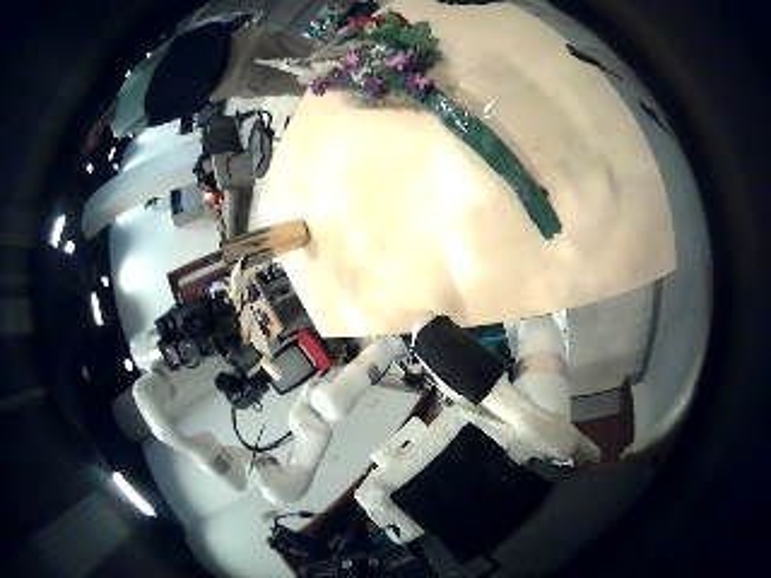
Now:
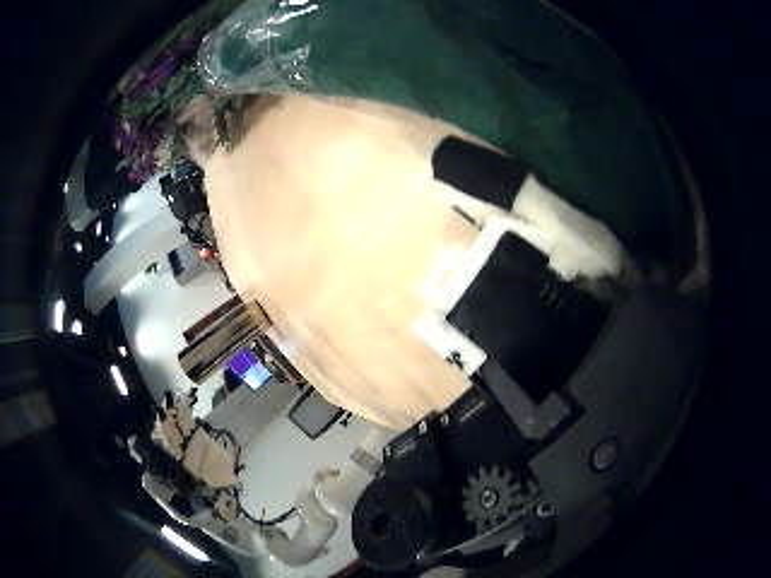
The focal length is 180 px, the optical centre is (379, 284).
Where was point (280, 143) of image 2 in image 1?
[413, 124]
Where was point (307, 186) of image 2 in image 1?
[422, 146]
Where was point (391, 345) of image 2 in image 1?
[435, 221]
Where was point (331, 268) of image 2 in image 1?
[418, 180]
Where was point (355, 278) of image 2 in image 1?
[430, 185]
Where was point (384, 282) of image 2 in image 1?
[444, 186]
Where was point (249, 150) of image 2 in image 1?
[383, 116]
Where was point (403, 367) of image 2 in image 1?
[437, 236]
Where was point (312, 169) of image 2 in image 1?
[428, 141]
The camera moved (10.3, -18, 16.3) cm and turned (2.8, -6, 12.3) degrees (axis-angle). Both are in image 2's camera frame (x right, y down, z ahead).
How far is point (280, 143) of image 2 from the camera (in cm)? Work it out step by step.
Match in image 1: (413, 124)
Lens distortion: too large to triangulate
Estimated depth ≈ 10.4 cm
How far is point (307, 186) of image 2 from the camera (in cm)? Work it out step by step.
Match in image 1: (422, 146)
Lens distortion: too large to triangulate
Estimated depth ≈ 11.2 cm
